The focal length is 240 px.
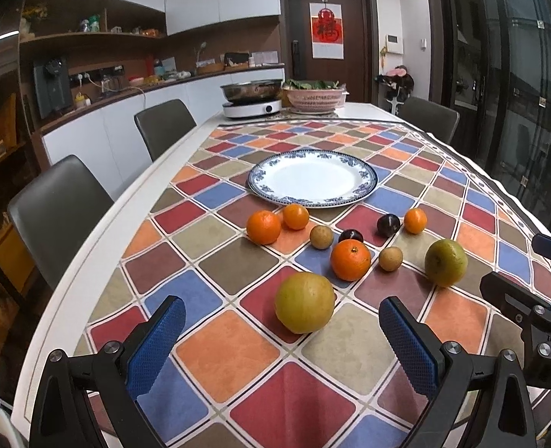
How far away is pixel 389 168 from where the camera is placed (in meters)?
0.422

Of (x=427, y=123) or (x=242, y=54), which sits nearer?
(x=427, y=123)

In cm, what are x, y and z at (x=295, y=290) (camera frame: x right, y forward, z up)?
(1.4, 16.6, -4.8)

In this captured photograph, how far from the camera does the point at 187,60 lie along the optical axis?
1.792 m

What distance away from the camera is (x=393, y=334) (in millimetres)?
87

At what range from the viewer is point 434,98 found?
144.0 cm

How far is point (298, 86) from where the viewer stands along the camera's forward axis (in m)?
0.889

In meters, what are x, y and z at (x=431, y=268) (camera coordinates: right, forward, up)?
(0.154, 0.192, -0.043)

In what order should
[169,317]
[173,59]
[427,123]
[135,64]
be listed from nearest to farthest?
1. [169,317]
2. [427,123]
3. [135,64]
4. [173,59]

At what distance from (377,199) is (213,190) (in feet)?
0.881

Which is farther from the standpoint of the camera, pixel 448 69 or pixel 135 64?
pixel 135 64

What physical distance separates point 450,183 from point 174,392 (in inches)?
21.00

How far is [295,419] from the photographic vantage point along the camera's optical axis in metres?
0.123

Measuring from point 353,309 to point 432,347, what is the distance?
13.8 cm

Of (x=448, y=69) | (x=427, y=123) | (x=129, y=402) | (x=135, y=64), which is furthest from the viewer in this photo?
(x=135, y=64)

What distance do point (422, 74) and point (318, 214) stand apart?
7.104ft

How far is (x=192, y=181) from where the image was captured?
0.436m

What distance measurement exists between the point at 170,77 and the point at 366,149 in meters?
2.106

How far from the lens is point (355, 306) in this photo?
0.196m

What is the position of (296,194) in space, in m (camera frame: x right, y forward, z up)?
(0.032, 0.350, 0.044)

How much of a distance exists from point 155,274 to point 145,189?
267mm

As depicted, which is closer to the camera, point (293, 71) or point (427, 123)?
point (427, 123)

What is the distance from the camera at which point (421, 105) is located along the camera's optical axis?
0.769 meters
